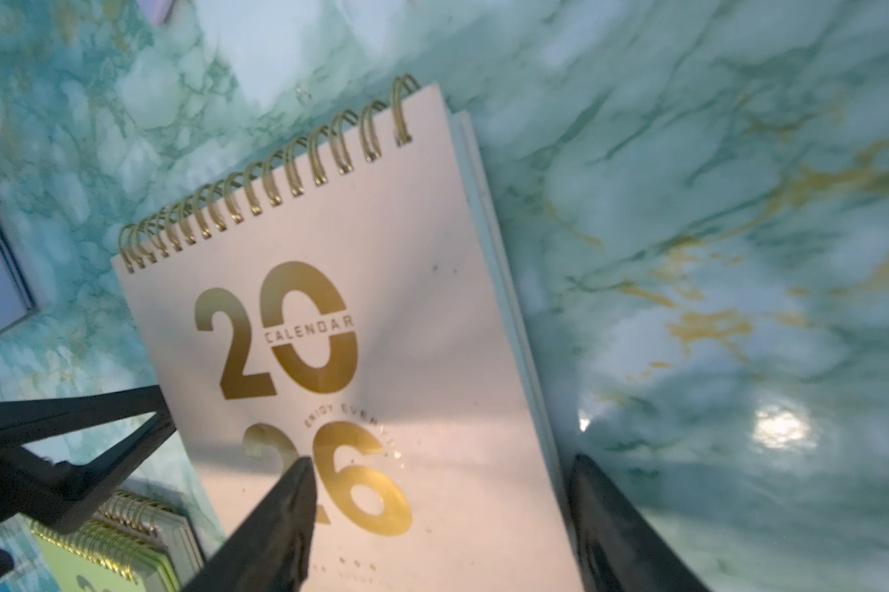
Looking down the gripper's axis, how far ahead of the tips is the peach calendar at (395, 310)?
0.018 m

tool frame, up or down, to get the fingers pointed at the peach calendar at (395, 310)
Up

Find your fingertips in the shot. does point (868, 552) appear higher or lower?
Lower

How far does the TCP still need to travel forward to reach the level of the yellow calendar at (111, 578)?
0.044 m

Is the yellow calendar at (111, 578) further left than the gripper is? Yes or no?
Yes

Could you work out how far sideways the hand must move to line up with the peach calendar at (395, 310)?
0.010 m to the left

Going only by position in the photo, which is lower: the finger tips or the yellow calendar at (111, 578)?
The yellow calendar at (111, 578)

